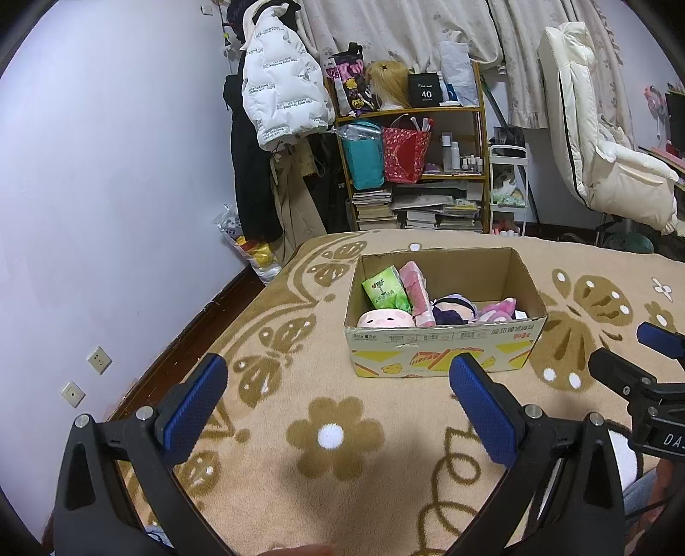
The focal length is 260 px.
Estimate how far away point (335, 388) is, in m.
0.347
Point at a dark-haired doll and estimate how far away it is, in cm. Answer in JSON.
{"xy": [453, 308], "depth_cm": 34.4}
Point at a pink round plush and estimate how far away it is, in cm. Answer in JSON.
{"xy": [385, 319], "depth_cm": 31.5}
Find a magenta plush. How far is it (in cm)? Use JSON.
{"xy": [498, 309], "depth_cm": 30.6}
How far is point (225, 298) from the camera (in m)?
1.322
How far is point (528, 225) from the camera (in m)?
1.252
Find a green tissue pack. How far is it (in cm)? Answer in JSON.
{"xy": [385, 291], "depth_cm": 37.8}
